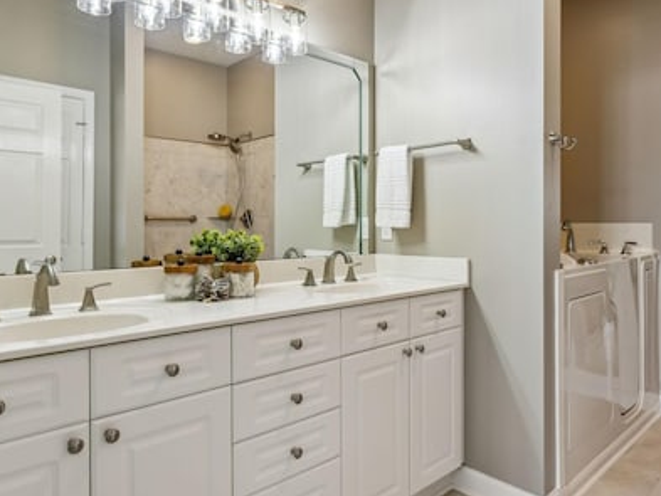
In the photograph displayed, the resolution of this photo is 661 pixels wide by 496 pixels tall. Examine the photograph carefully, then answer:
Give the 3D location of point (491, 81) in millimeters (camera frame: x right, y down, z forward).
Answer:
(659, -676, 1960)

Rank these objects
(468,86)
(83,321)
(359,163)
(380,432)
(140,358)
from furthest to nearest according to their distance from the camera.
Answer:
(359,163), (468,86), (380,432), (83,321), (140,358)

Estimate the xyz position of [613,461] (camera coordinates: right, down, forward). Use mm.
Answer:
(1355, 1022, 2307)

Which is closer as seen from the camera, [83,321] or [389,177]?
[83,321]

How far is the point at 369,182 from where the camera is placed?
8.10 feet

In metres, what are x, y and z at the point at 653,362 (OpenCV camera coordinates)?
(1.91, 0.68, 2.82)

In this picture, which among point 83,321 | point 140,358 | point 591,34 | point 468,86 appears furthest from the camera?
point 591,34

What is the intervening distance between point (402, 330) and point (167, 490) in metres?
0.91

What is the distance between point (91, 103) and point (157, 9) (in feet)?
1.36

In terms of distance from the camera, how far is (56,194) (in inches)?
64.0

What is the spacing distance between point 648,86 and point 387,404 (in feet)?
8.53

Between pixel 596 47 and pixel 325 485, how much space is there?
123 inches

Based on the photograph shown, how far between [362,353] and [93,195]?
40.5 inches

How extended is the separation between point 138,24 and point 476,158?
137 cm

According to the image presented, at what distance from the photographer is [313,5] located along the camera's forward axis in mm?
2257

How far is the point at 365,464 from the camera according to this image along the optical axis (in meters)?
1.67

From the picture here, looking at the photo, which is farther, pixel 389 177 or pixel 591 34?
pixel 591 34

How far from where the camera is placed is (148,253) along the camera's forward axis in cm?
180

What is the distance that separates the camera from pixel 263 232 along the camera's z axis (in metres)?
2.11

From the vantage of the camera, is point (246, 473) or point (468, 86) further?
point (468, 86)

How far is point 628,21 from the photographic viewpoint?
9.79ft

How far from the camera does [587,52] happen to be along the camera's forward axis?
3172mm

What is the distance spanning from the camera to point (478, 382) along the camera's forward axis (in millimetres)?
2052
